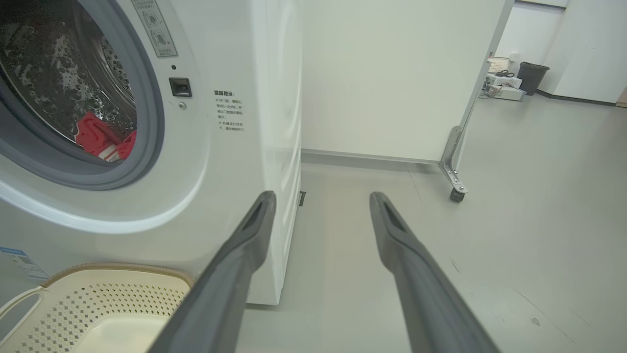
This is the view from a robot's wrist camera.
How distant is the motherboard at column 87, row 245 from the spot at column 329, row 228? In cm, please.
I don't see any motherboard in this image.
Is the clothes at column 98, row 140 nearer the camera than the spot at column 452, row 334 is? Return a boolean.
False
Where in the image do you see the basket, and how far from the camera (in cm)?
column 123, row 272, 40.7 centimeters
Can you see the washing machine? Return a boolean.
True
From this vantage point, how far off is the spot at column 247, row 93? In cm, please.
Approx. 24.1 centimeters
